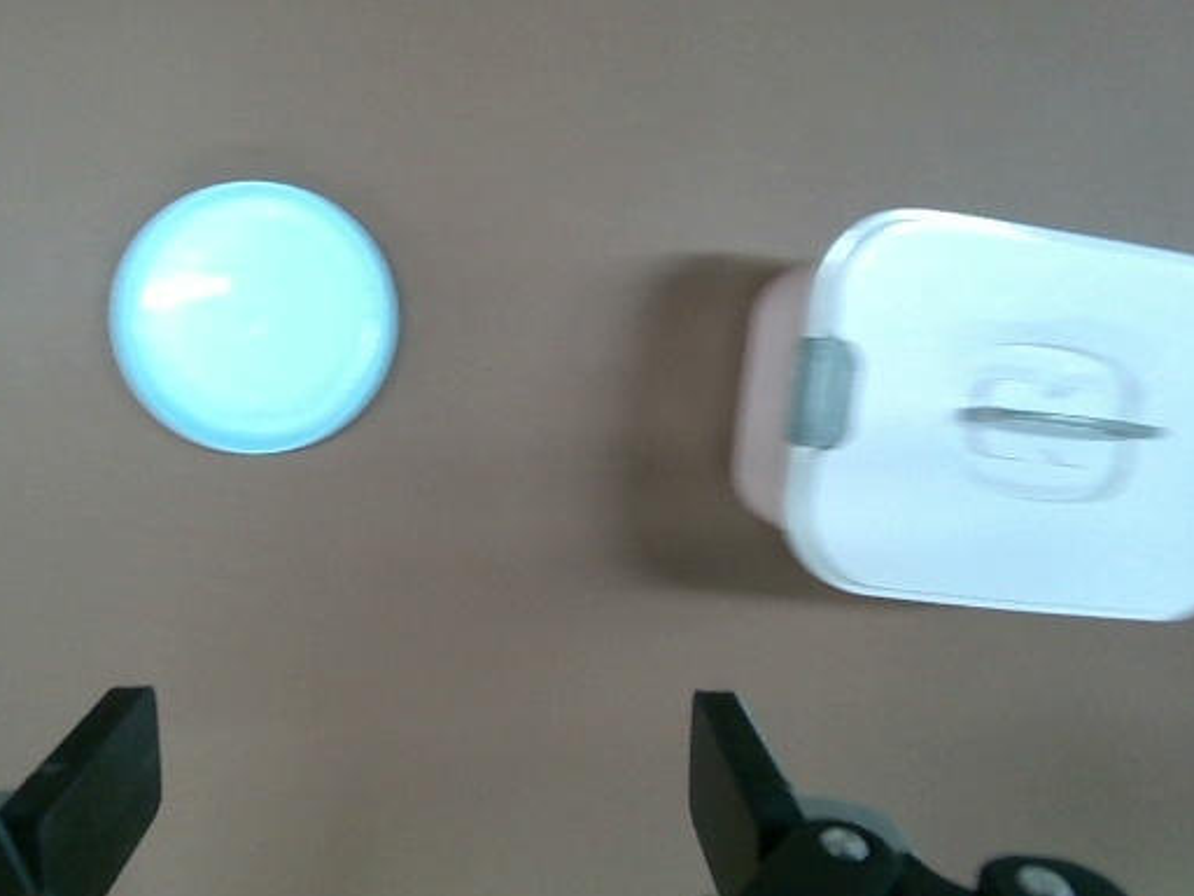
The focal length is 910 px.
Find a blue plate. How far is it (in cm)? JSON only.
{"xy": [253, 295], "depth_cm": 63.0}
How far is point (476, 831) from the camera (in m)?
0.68
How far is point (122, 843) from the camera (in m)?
0.14
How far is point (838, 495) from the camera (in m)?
0.54
